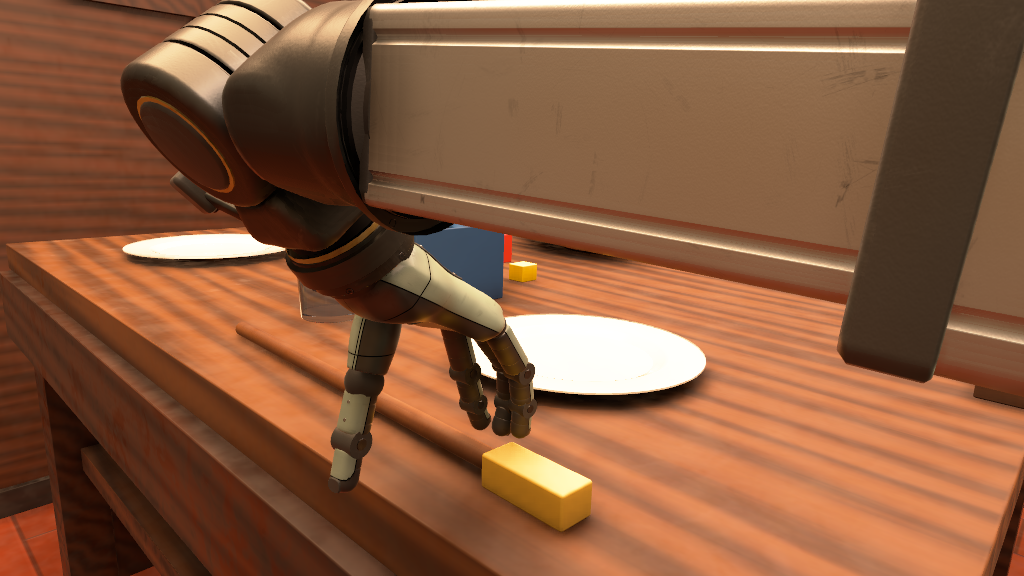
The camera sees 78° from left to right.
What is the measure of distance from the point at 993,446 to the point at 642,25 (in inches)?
20.82

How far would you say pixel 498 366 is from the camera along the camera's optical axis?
424mm

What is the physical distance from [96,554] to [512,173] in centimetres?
161.5

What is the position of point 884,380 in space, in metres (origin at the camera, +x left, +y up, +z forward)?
(-0.373, -0.093, 0.634)

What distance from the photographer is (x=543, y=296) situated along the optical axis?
3.101 ft

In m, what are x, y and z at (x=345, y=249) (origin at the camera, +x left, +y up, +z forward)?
(0.076, 0.018, 0.290)

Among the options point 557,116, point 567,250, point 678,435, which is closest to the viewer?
point 557,116

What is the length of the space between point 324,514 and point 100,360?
0.484m

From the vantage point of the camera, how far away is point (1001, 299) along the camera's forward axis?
0.106 meters

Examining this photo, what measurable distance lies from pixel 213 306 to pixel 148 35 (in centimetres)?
144.3

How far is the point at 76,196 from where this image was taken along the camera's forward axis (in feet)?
5.882

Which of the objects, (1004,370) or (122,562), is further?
(122,562)

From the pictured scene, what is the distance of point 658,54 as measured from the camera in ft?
0.456

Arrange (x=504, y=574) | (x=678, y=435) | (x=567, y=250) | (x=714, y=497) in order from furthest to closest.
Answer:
(x=567, y=250), (x=678, y=435), (x=714, y=497), (x=504, y=574)

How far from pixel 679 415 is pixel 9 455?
2.032m

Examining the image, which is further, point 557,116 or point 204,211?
point 204,211

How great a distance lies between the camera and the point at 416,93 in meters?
0.179

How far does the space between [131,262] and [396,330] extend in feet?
3.110

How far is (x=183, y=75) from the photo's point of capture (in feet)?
0.744

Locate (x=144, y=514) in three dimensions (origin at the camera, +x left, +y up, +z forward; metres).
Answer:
(0.632, -0.390, 1.088)

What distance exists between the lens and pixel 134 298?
0.858m

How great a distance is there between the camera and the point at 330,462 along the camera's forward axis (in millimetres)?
439

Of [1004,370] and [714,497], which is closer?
[1004,370]
